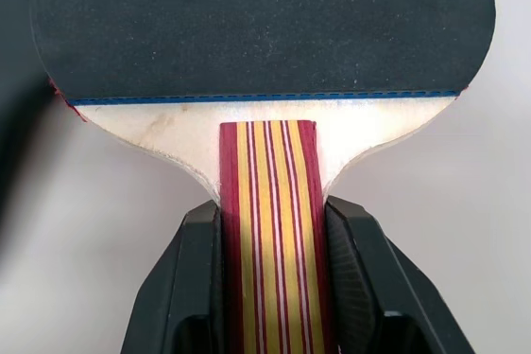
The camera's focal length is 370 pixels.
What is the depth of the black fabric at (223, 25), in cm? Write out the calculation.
Physical size ≈ 13.3 cm
Endpoints: (33, 25), (493, 25)
Size in pixels = 493 − 33 = 460 px
Depth = focal length × physical size / size in pixels = 370 × 13.3 / 460 = 10.7 cm
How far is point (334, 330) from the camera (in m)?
0.076
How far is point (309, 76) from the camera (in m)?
0.102
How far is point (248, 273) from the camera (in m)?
0.079
